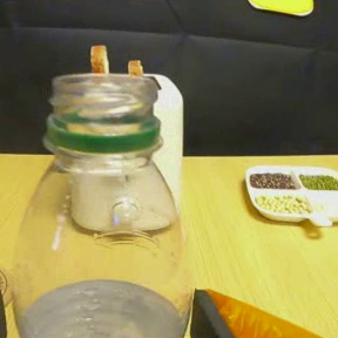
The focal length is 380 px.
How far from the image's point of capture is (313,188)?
19.06 inches

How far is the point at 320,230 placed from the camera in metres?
0.415

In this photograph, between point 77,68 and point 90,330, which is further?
point 77,68

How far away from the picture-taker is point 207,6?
641 mm

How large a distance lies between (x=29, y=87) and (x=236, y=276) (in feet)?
1.716

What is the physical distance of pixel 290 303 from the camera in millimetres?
303

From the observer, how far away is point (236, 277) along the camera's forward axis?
34.0 cm

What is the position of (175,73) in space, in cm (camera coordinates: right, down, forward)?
(1.5, -19.7, 67.6)

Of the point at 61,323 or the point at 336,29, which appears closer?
the point at 61,323

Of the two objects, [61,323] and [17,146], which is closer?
[61,323]

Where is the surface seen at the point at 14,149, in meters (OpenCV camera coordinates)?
(-0.293, -0.040, 0.691)

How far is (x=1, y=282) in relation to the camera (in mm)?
287

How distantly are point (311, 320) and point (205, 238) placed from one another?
158 millimetres

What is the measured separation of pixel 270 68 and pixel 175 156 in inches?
17.27

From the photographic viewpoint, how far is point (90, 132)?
3.96 inches

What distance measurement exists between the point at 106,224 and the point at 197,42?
2.056ft

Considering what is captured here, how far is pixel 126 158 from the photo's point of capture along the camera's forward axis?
10.6 centimetres
